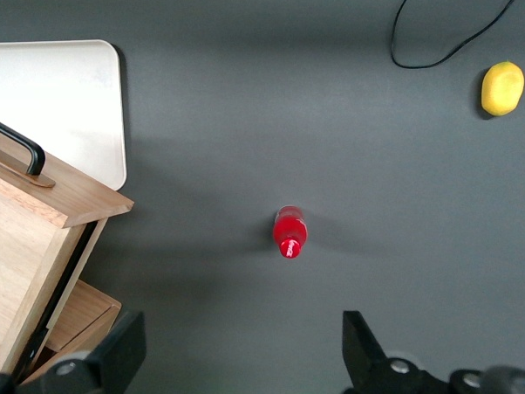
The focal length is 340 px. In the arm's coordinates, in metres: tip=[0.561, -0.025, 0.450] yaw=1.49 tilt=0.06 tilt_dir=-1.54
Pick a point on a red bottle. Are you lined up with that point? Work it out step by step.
Red bottle: at (289, 230)
Going straight down, the gripper lands at: (273, 196)
Offset right in the picture ≈ 0.027 m
Offset up in the picture ≈ -0.030 m
Picture right, in the arm's axes = (cos(yaw), sin(yaw)) = (cos(1.49), sin(1.49)) = (0.081, 0.997)
Picture up, in the arm's axes = (-sin(yaw), cos(yaw)) = (-0.997, 0.081)
Move = offset right * picture right + offset up * picture up = 0.027 * (0.081, 0.997) + (-0.030) * (-0.997, 0.081) = (0.032, 0.024) m
New position = tip + move = (0.561, -0.025) + (0.032, 0.024) = (0.593, -0.001) m
Length of the move = sqrt(0.032^2 + 0.024^2) = 0.040 m
Lined up (within 0.02 m)? 0.040 >= 0.02, so no
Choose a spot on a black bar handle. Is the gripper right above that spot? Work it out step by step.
Black bar handle: at (37, 153)
Going straight down, the gripper lands at: (273, 196)
Offset right in the picture ≈ -0.242 m
Offset up in the picture ≈ 0.083 m
Picture right, in the arm's axes = (cos(yaw), sin(yaw)) = (cos(1.49), sin(1.49)) = (0.081, 0.997)
Picture up, in the arm's axes = (-sin(yaw), cos(yaw)) = (-0.997, 0.081)
Move = offset right * picture right + offset up * picture up = -0.242 * (0.081, 0.997) + 0.083 * (-0.997, 0.081) = (-0.102, -0.235) m
New position = tip + move = (0.561, -0.025) + (-0.102, -0.235) = (0.459, -0.260) m
Length of the move = sqrt((-0.102)^2 + (-0.235)^2) = 0.256 m
Lined up (within 0.02 m)? 0.256 >= 0.02, so no
